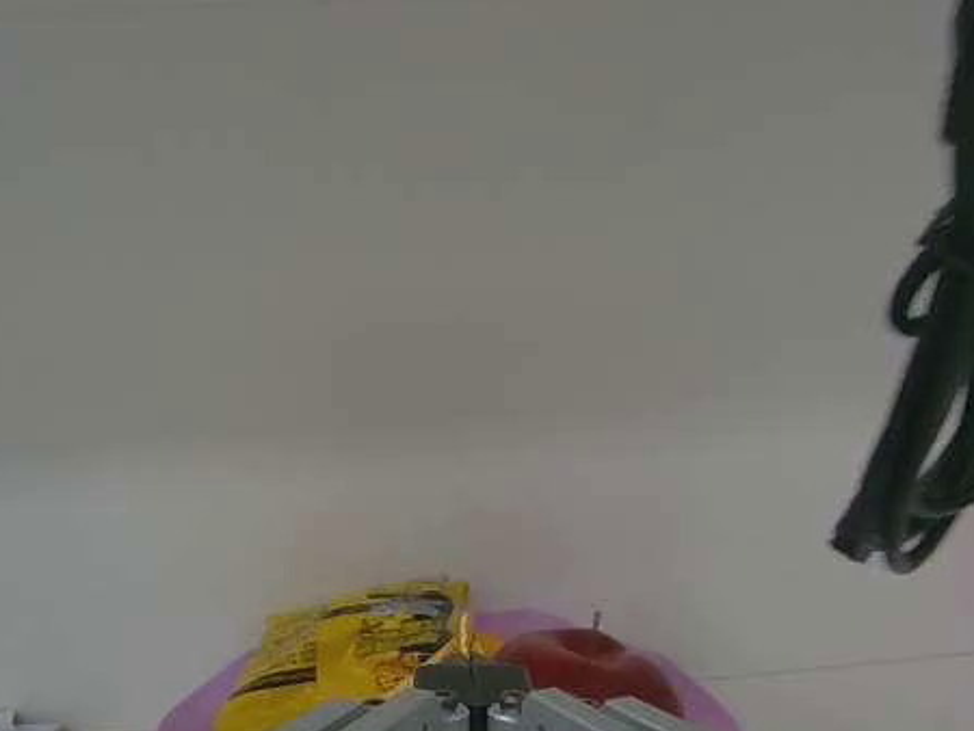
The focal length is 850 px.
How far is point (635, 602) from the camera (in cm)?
42.3
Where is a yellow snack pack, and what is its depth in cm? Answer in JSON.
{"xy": [360, 645], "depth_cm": 32.0}
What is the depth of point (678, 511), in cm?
41.1
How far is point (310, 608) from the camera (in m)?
0.399
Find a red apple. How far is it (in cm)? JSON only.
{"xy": [587, 662], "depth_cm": 29.8}
